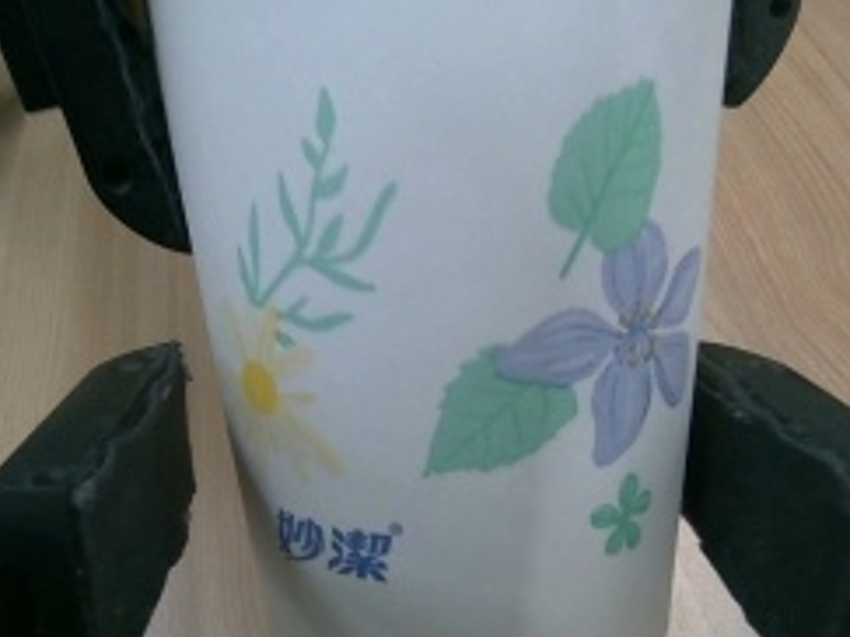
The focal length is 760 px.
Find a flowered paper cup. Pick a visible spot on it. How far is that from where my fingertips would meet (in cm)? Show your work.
Where the fingertips would meet: pixel (429, 397), depth: about 11.2 cm
Flowered paper cup: pixel (445, 89), depth: about 5.9 cm
Ahead = object depth - fingertip depth = 5.9 - 11.2 = -5.3 cm
Right of the fingertips: about -0.3 cm
Down from the fingertips: about -2.7 cm
Distance = sqrt(ahead^2 + right^2 + down^2) = sqrt((-5.3)^2 + (-0.3)^2 + (-2.7)^2) = 6.0 cm
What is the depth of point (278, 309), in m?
0.074
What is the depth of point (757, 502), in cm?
7.2
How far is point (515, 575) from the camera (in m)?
0.079
